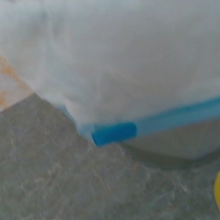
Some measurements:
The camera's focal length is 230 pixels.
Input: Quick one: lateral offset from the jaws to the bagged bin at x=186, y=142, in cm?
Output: right by 9.6 cm
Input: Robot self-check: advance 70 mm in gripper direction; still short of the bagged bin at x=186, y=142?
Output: yes
